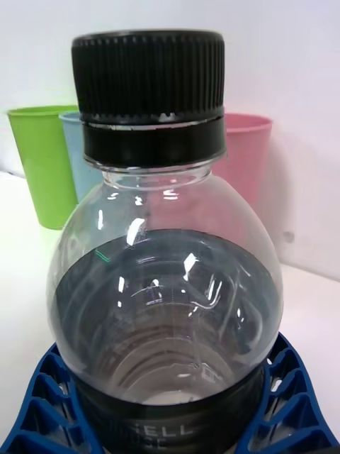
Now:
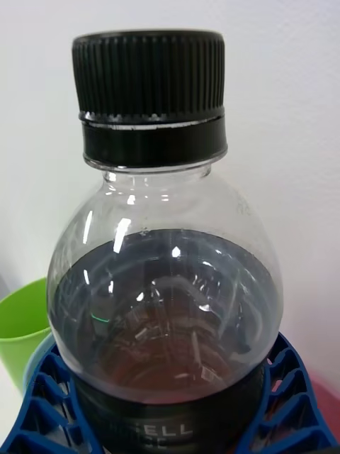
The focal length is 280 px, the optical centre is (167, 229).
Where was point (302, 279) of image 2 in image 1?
[246, 51]
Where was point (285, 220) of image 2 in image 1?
[242, 10]
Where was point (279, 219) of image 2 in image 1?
[239, 10]
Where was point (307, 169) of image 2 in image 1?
out of view
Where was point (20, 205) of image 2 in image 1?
[19, 52]
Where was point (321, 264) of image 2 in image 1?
[257, 37]
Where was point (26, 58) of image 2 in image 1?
out of view
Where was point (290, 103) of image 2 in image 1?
out of view
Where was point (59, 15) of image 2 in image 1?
out of view
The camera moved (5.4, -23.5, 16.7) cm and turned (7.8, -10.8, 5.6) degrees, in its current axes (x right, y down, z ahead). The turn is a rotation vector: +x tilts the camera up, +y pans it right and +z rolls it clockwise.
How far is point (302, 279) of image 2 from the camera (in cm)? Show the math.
Same point in image 1: (246, 51)
Lens distortion: small
Corrected for the turn = (246, 51) rotated by (-7.8, 10.8, -5.6) degrees = (282, 82)
Shift in y = 82 - 279 = -197 px
Pixels from centre = 82 - 229 = -147 px
Depth = (focal length × move down - pixels from centre × move ahead) / shift = (280 × (-23.5) - (-147) × 16.7) / (-197) = (-6580 - (-2454.9)) / (-197) = -4125.1 / (-197) = 20.9 cm
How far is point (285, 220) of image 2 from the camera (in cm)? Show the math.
Same point in image 1: (242, 10)
Lens distortion: too large to triangulate
Depth by eye ≈ 19.5 cm
